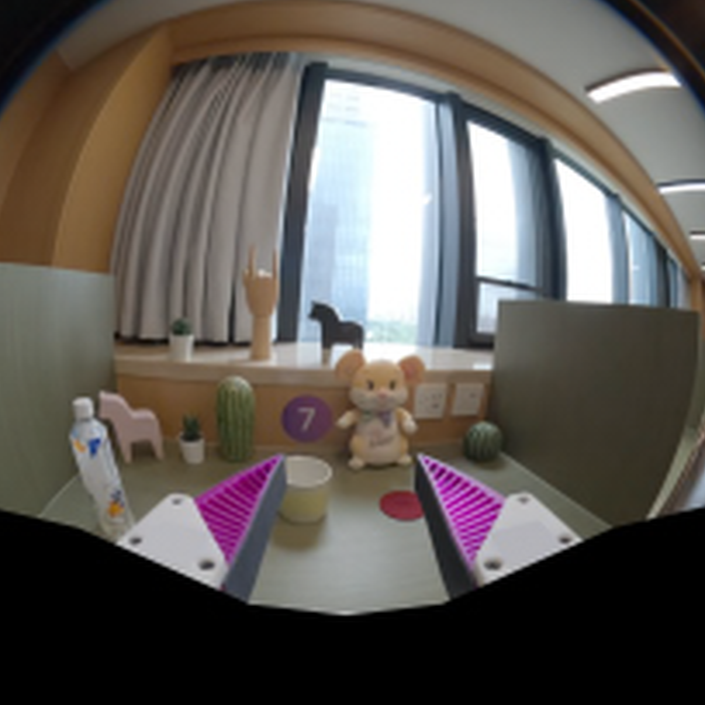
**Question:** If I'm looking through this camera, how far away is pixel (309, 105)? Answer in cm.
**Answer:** I'd estimate 100.2 cm.

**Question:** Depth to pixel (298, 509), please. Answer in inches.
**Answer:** The depth is 16.3 in.

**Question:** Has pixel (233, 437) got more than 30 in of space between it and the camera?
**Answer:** no

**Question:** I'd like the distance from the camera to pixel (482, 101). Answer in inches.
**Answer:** It's 43.1 in away.

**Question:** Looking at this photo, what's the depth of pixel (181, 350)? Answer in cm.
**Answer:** Estimated at 62.2 cm.

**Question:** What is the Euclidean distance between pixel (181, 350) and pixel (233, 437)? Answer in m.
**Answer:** Roughly 0.238 m in a straight line.

